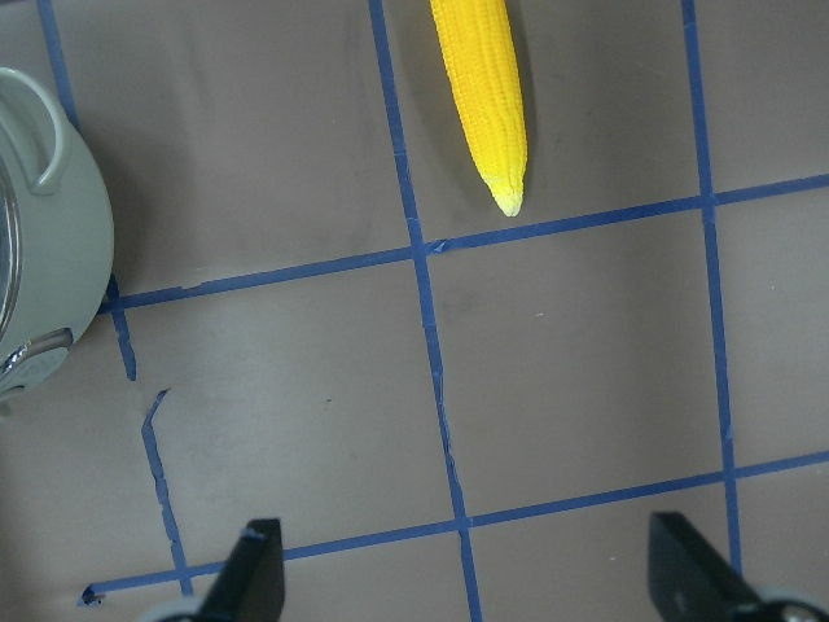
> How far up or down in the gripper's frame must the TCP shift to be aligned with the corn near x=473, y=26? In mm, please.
227mm up.
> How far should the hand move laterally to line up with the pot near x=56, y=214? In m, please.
0.235m to the left.
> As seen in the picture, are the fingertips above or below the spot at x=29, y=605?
Above.
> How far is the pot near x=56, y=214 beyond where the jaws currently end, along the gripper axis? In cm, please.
21.6cm.
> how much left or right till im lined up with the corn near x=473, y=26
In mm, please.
24mm to the right.
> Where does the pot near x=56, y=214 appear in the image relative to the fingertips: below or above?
Above.
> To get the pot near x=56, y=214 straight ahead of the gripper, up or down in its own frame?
Up.
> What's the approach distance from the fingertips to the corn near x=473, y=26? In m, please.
0.278m.
